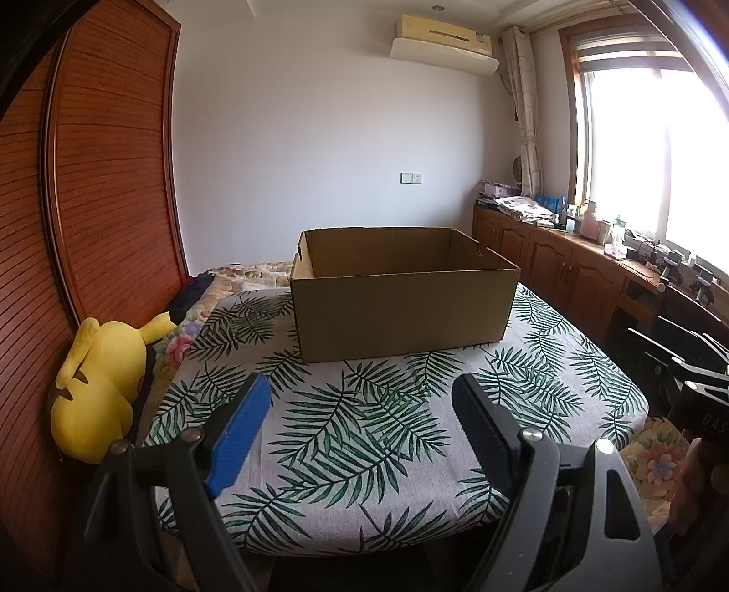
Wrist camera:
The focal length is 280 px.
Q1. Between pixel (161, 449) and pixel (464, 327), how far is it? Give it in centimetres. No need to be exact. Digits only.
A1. 37

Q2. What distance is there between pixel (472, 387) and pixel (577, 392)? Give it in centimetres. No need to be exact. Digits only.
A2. 32

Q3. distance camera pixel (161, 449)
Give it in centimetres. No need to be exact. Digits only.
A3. 6

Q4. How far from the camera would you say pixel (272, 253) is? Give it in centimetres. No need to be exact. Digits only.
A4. 217

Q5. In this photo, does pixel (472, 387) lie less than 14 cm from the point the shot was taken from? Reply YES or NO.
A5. YES

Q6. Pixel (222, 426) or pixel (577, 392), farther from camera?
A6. pixel (577, 392)

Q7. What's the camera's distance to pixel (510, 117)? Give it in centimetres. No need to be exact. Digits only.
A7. 183

